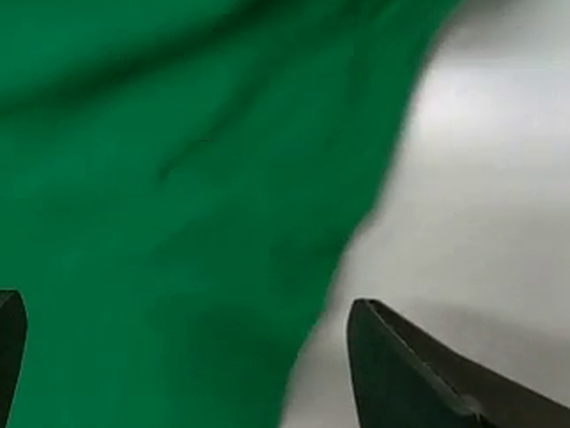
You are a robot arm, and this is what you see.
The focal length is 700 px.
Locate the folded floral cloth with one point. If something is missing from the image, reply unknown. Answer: unknown
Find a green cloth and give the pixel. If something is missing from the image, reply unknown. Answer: (87,156)
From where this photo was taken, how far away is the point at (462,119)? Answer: ~185 mm
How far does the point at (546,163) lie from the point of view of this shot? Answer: ~181 mm
